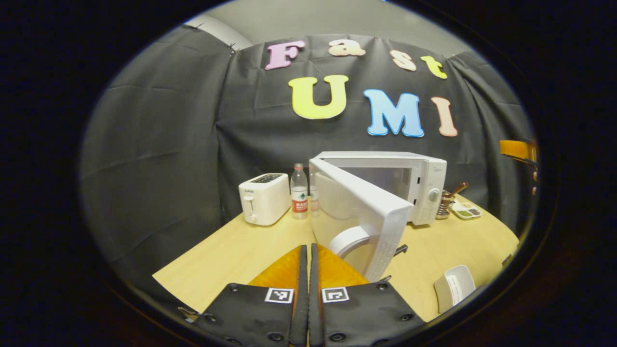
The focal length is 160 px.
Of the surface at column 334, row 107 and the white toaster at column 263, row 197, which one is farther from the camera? The surface at column 334, row 107
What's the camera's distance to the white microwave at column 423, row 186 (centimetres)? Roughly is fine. 39 centimetres
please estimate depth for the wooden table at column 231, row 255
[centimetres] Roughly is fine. 36 centimetres
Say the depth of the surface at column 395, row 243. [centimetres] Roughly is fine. 13 centimetres
